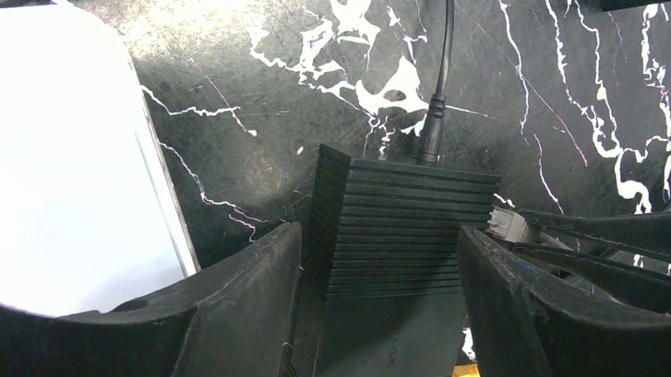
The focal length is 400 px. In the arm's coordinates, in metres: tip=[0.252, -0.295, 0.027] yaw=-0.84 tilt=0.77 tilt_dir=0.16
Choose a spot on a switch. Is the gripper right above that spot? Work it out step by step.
Switch: pixel (405, 228)
Going straight down, the gripper lands at: (376, 232)
Offset right in the image ~ 0.005 m
Offset up in the image ~ 0.005 m
Image right, in the arm's axes = (cos(yaw), sin(yaw)) = (cos(-0.84), sin(-0.84)) = (0.667, -0.745)
Image up, in the arm's axes = (-sin(yaw), cos(yaw)) = (0.745, 0.667)
Move = offset right * image right + offset up * image up = 0.005 * (0.667, -0.745) + 0.005 * (0.745, 0.667) = (0.007, 0.000) m
Target = tip + move = (0.252, -0.295) + (0.007, 0.000) = (0.259, -0.295) m
Distance to move = sqrt(0.007**2 + 0.000**2) = 0.007 m
Lined up (within 0.02 m)? 0.007 < 0.02, so yes
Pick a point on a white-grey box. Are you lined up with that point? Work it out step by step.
White-grey box: pixel (73, 163)
Going straight down, the gripper lands at: (376, 232)
Offset right in the image ~ -0.087 m
Offset up in the image ~ 0.035 m
Image right, in the arm's axes = (cos(yaw), sin(yaw)) = (cos(-0.84), sin(-0.84)) = (0.667, -0.745)
Image up, in the arm's axes = (-sin(yaw), cos(yaw)) = (0.745, 0.667)
Move = offset right * image right + offset up * image up = -0.087 * (0.667, -0.745) + 0.035 * (0.745, 0.667) = (-0.032, 0.088) m
Target = tip + move = (0.252, -0.295) + (-0.032, 0.088) = (0.220, -0.207) m
Distance to move = sqrt((-0.032)**2 + 0.088**2) = 0.094 m
Lined up (within 0.02 m)? 0.094 >= 0.02, so no
